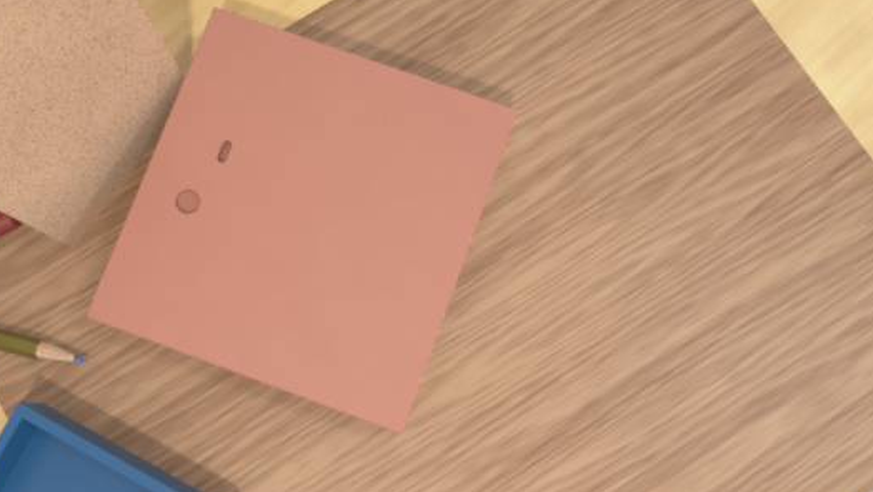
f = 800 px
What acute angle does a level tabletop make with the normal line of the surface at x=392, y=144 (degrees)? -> 90
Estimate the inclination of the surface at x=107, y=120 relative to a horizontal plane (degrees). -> 90
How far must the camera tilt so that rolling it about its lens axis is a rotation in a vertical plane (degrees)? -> 78
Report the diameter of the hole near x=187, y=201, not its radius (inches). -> 0.4
